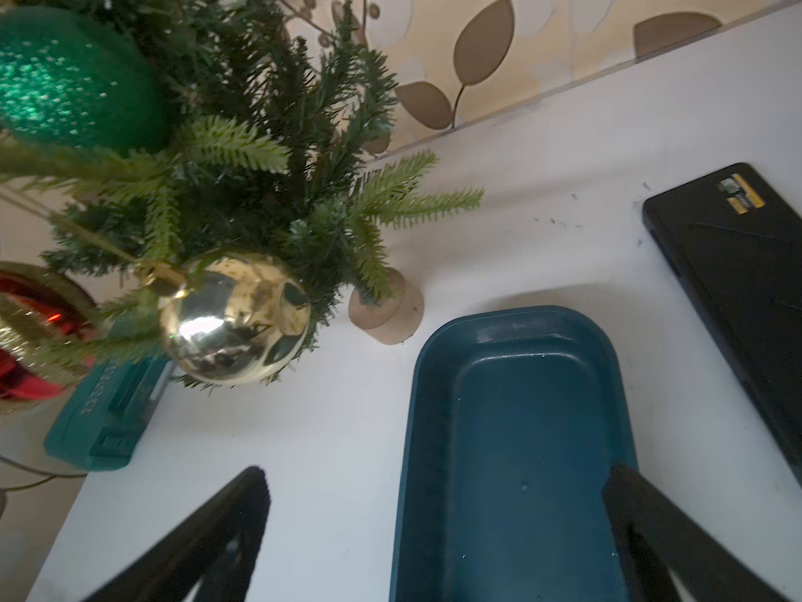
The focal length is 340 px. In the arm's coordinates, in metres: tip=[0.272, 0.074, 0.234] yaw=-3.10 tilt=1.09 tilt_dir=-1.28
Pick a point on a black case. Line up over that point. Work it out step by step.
Black case: pixel (794, 318)
Going straight down, the gripper lands at: (553, 516)
Gap right in the image ≈ 0.190 m
Gap up in the image ≈ 0.109 m
Image right, in the arm's axes = (cos(yaw), sin(yaw)) = (cos(-3.10), sin(-3.10)) = (-0.999, -0.042)
Image up, in the arm's axes = (-sin(yaw), cos(yaw)) = (0.042, -0.999)
Move = gap right · image right + gap up · image up = 0.190 · (-0.999, -0.042) + 0.109 · (0.042, -0.999) = (-0.185, -0.117) m
Goal = tip + move = (0.272, 0.074) + (-0.185, -0.117) = (0.087, -0.043) m
Distance to move = √((-0.185)² + (-0.117)²) = 0.219 m
Already lined up (within 0.02 m)? 0.219 ≥ 0.02, so no
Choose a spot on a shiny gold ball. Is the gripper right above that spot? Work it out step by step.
Shiny gold ball: pixel (236, 318)
Going straight down, the gripper lands at: (553, 516)
Gap right in the image ≈ -0.079 m
Gap up in the image ≈ 0.058 m
Image right, in the arm's axes = (cos(yaw), sin(yaw)) = (cos(-3.10), sin(-3.10)) = (-0.999, -0.042)
Image up, in the arm's axes = (-sin(yaw), cos(yaw)) = (0.042, -0.999)
Move = gap right · image right + gap up · image up = -0.079 · (-0.999, -0.042) + 0.058 · (0.042, -0.999) = (0.081, -0.055) m
Goal = tip + move = (0.272, 0.074) + (0.081, -0.055) = (0.353, 0.019) m
Distance to move = √(0.081² + (-0.055)²) = 0.098 m
Lined up (within 0.02 m)? 0.098 ≥ 0.02, so no
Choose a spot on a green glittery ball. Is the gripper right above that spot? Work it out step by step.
Green glittery ball: pixel (68, 86)
Going straight down, the gripper lands at: (553, 516)
Gap right in the image ≈ -0.109 m
Gap up in the image ≈ 0.123 m
Image right, in the arm's axes = (cos(yaw), sin(yaw)) = (cos(-3.10), sin(-3.10)) = (-0.999, -0.042)
Image up, in the arm's axes = (-sin(yaw), cos(yaw)) = (0.042, -0.999)
Move = gap right · image right + gap up · image up = -0.109 · (-0.999, -0.042) + 0.123 · (0.042, -0.999) = (0.114, -0.118) m
Goal = tip + move = (0.272, 0.074) + (0.114, -0.118) = (0.386, -0.044) m
Distance to move = √(0.114² + (-0.118)²) = 0.164 m
Lined up (within 0.02 m)? 0.164 ≥ 0.02, so no
